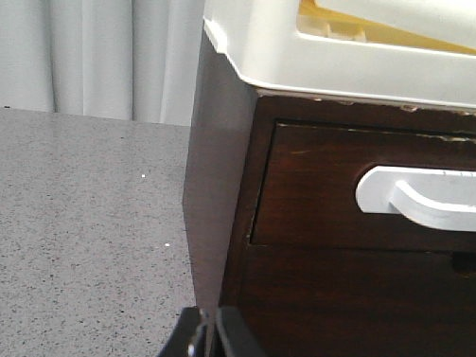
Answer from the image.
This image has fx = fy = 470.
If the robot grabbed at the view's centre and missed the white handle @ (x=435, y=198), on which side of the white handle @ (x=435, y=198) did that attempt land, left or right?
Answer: left
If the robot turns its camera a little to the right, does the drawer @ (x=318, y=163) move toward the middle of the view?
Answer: yes
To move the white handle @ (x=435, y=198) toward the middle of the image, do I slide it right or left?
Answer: left
